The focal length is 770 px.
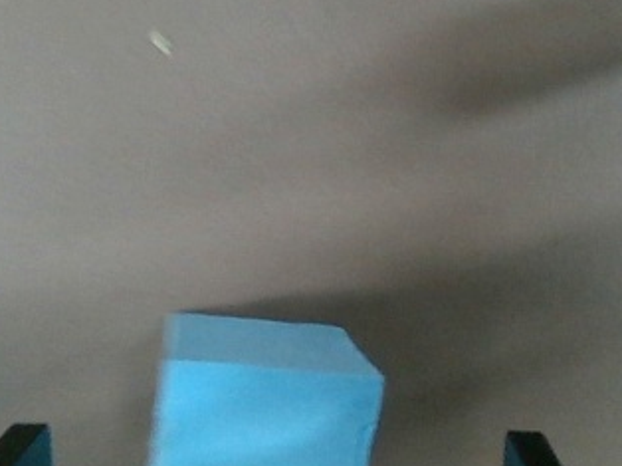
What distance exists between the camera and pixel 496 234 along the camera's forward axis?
269 mm

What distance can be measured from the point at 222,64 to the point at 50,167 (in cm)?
6.4

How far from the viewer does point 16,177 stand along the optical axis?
9.63 inches

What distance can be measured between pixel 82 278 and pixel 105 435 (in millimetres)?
52

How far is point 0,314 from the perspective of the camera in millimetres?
248

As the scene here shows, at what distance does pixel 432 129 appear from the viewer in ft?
0.859

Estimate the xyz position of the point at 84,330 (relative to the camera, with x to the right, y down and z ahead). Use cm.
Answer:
(-7.3, 3.1, 25.2)

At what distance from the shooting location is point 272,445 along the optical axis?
19.0 cm

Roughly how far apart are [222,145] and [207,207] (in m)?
0.021

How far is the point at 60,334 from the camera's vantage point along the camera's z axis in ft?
0.824

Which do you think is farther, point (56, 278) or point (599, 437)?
point (599, 437)

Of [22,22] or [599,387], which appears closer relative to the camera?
[22,22]

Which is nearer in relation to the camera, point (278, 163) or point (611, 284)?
point (278, 163)

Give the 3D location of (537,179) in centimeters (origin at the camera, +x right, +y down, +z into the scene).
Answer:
(8.0, -1.9, 26.9)

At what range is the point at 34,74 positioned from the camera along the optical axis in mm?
242

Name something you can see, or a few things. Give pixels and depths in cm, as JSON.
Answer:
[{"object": "blue block", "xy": [258, 451], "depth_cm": 19.0}]

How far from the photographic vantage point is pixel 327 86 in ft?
0.837

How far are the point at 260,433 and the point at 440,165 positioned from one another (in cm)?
11.8
